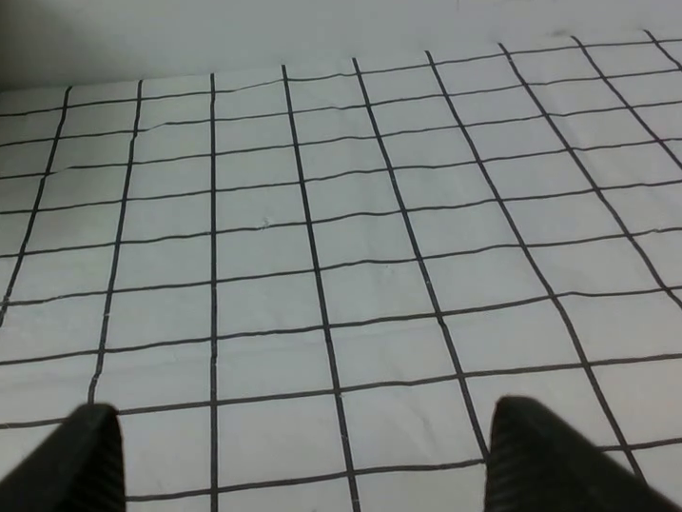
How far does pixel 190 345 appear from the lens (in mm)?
357

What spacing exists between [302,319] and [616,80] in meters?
0.278

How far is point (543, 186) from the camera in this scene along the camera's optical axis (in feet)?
1.452

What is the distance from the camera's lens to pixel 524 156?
1.531 ft

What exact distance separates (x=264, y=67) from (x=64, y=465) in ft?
1.662

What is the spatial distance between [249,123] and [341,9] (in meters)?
0.107

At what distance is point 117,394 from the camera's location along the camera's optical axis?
1.098 ft

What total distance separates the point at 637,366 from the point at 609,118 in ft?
0.659

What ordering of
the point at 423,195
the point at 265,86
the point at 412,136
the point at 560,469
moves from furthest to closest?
1. the point at 265,86
2. the point at 412,136
3. the point at 423,195
4. the point at 560,469

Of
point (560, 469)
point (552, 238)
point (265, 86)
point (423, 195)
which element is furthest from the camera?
point (265, 86)

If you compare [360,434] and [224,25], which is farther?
[224,25]

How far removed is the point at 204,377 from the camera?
0.342 meters

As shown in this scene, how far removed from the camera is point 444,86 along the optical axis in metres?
0.540

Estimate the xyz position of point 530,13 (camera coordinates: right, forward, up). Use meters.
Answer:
(0.123, 0.575, 0.159)

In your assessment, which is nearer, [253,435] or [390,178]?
[253,435]

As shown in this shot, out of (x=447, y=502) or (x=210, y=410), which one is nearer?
(x=447, y=502)

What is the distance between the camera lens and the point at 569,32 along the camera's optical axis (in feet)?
1.923

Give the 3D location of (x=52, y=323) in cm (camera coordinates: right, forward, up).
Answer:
(-12.7, 37.2, -3.0)

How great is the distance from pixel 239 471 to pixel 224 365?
5.4 centimetres

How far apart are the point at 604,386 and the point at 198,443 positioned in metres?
0.151

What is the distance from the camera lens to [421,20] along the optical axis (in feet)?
1.869

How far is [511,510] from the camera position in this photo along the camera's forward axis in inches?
4.27

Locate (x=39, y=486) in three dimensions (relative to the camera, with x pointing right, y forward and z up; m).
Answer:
(-0.032, 0.089, -0.024)
